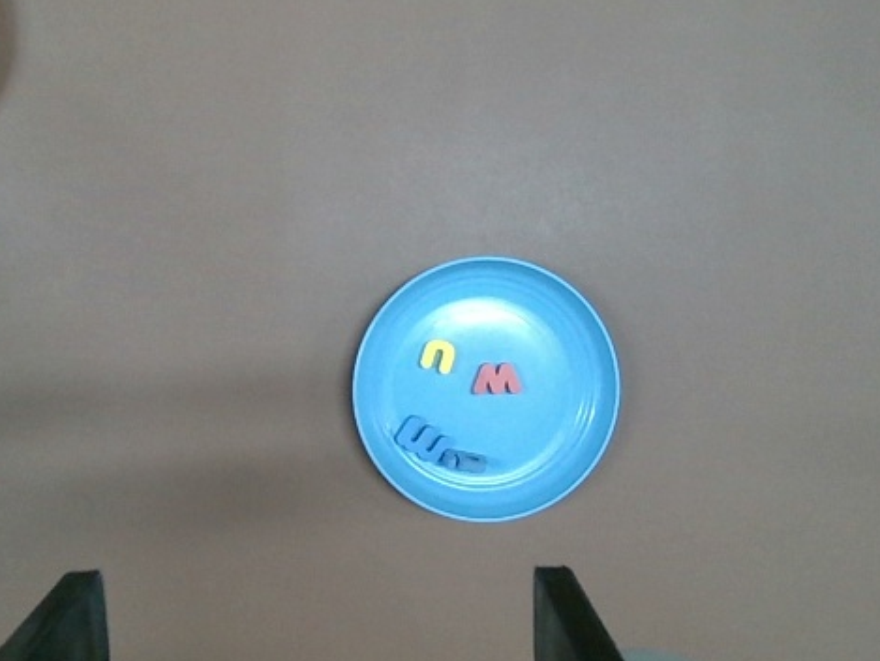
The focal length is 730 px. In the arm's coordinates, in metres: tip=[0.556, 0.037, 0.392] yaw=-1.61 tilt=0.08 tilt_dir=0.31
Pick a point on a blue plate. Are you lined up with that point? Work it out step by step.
Blue plate: pixel (485, 372)
Going straight down, the gripper lands at: (365, 374)
Offset right in the image ≈ 0.091 m
Offset up in the image ≈ -0.001 m
Image right, in the arm's axes = (cos(yaw), sin(yaw)) = (cos(-1.61), sin(-1.61)) = (-0.039, -0.999)
Image up, in the arm's axes = (-sin(yaw), cos(yaw)) = (0.999, -0.039)
Move = offset right * image right + offset up * image up = 0.091 * (-0.039, -0.999) + (-0.001) * (0.999, -0.039) = (-0.005, -0.091) m
Target = tip + move = (0.556, 0.037) + (-0.005, -0.091) = (0.551, -0.054) m
Length of the move = sqrt((-0.005)^2 + (-0.091)^2) = 0.091 m
Lined up (within 0.02 m)? 0.091 >= 0.02, so no
